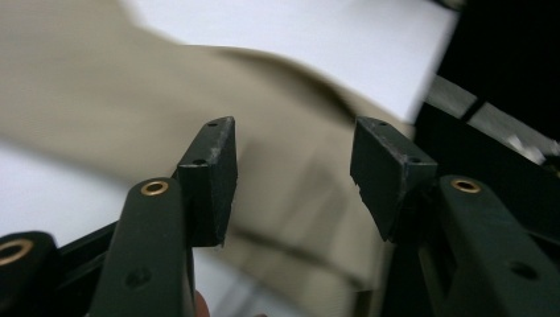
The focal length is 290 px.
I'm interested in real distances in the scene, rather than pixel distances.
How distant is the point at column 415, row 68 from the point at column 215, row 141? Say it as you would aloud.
one hundred sixty-three millimetres
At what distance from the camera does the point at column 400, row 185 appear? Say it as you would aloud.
seventy-eight millimetres
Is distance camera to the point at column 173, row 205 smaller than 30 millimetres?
nope
